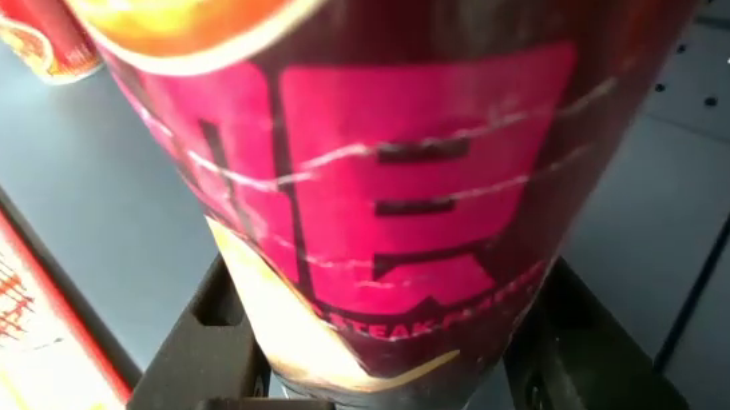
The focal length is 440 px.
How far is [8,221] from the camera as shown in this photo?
29.0 centimetres

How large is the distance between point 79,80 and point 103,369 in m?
0.30

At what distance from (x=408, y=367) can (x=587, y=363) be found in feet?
0.11

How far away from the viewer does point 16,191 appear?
0.31 meters

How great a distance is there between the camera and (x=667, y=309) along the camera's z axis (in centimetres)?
20.6

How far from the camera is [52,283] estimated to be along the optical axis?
25.3cm

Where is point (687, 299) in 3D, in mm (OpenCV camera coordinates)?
(151, 45, 208)

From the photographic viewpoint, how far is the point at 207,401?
0.07 m

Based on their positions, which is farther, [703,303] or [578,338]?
[703,303]

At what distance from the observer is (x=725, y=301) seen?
205 mm

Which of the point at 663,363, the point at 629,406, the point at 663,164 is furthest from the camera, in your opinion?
the point at 663,164

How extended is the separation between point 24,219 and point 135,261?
0.336 feet

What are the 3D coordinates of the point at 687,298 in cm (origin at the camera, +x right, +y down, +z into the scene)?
(15.2, 4.4, 20.9)

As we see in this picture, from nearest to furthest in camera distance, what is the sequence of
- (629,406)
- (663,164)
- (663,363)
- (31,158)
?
(629,406) → (663,363) → (663,164) → (31,158)

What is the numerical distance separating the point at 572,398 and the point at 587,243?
178mm

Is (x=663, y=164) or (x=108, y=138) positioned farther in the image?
(x=108, y=138)

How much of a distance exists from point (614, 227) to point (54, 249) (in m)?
0.33

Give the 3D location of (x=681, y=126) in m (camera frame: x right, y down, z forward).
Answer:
(0.180, -0.045, 0.253)

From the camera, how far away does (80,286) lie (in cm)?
24.7

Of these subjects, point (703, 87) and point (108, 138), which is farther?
point (108, 138)

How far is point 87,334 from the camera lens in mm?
230

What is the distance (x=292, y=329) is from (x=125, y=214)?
0.26 m

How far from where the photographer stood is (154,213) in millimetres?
280
